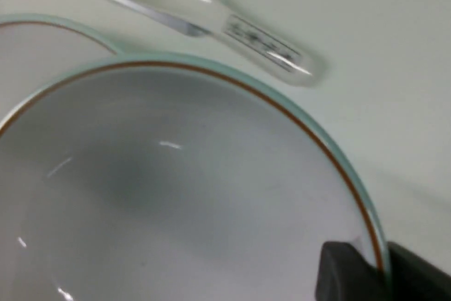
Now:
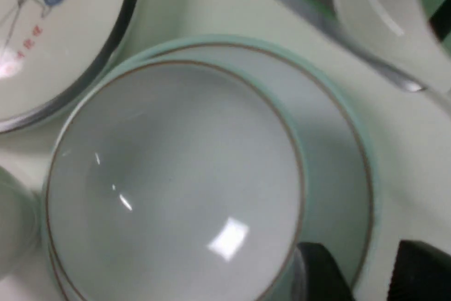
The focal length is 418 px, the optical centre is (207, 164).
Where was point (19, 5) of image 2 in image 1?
out of view
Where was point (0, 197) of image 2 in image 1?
out of view
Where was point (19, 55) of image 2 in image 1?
out of view
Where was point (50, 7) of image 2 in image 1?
out of view
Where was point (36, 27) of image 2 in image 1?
out of view
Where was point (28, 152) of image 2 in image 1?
out of view
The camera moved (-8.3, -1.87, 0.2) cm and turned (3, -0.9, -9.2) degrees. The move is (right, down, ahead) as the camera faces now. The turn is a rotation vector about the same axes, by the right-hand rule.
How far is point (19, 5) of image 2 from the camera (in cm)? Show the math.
Same point in image 1: out of view, so can't triangulate
Depth by eye ≈ 26.8 cm
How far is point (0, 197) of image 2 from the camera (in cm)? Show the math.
Same point in image 1: out of view, so can't triangulate
Depth by eye ≈ 19.7 cm
